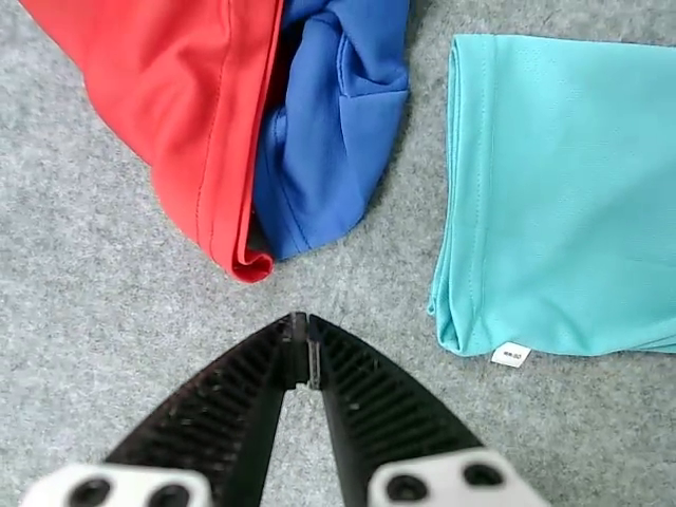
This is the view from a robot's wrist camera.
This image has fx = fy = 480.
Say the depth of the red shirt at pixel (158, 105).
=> About 7.6 in from the camera.
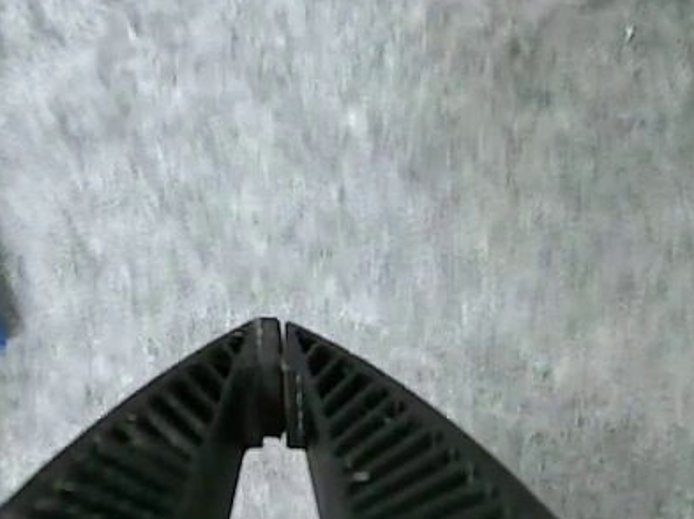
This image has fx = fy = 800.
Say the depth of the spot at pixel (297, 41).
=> About 8.6 in from the camera.
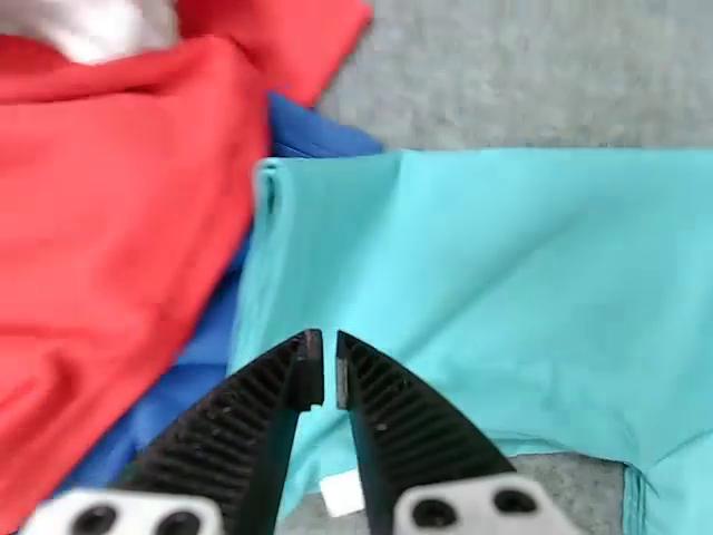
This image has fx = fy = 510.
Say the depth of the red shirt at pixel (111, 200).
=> About 6.9 in from the camera.
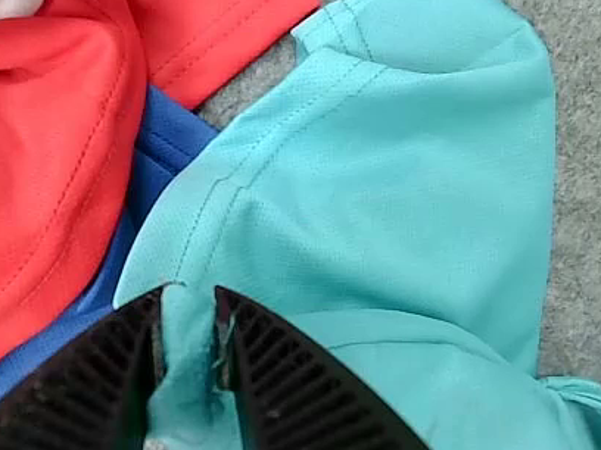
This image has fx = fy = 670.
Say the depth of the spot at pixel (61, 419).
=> About 3.6 in from the camera.
